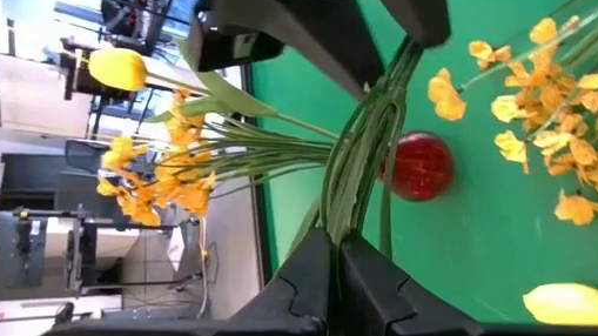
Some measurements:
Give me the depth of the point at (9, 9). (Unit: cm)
320.7 centimeters.
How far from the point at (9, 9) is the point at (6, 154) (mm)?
1416 millimeters.
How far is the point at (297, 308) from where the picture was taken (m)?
0.062 meters.
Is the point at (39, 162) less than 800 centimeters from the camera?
Yep.
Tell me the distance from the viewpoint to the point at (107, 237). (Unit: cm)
390.2 centimeters.
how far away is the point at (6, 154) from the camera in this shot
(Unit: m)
3.773 meters.
